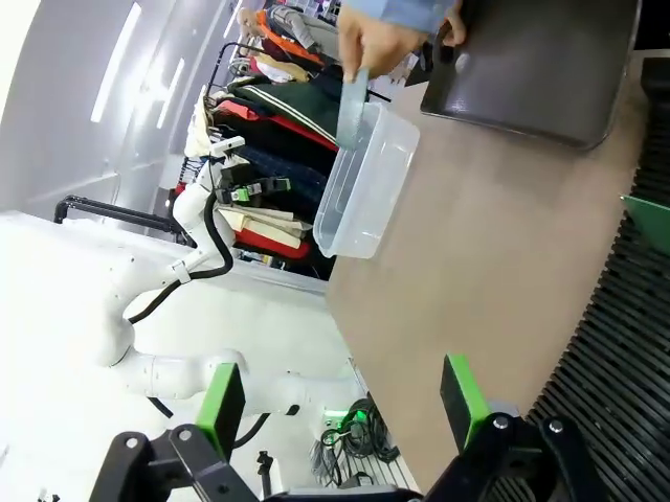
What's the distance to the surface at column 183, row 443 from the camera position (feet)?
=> 0.3 feet.
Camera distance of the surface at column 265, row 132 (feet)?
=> 5.9 feet.
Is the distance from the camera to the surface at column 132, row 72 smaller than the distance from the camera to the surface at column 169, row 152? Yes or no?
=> Yes.
